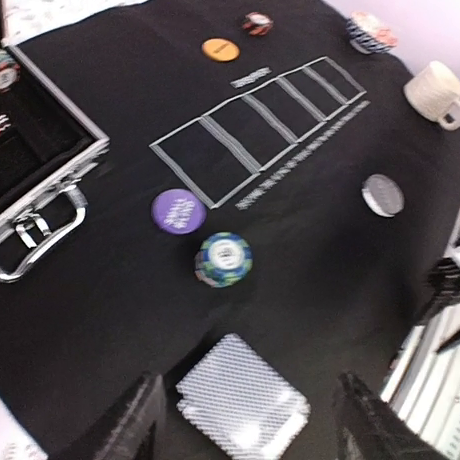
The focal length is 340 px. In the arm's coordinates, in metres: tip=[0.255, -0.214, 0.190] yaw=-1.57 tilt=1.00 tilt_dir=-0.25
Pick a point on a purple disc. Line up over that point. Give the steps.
Purple disc: at (178, 212)
Where the gripper would land: (167, 386)
Offset right in the image: about -0.002 m
Offset up in the image: about 0.156 m
Image right, in the arm's axes = (cos(yaw), sin(yaw)) = (cos(-1.57), sin(-1.57)) = (0.001, -1.000)
Image up, in the arm's axes = (-sin(yaw), cos(yaw)) = (1.000, 0.001)
Move = offset right * image right + offset up * image up = -0.002 * (0.001, -1.000) + 0.156 * (1.000, 0.001) = (0.156, 0.002) m
New position = tip + move = (0.255, -0.214) + (0.156, 0.002) = (0.411, -0.212) m
Length of the move = sqrt(0.156^2 + 0.002^2) = 0.156 m
Lined up already (within 0.02 m)? 0.156 >= 0.02, so no
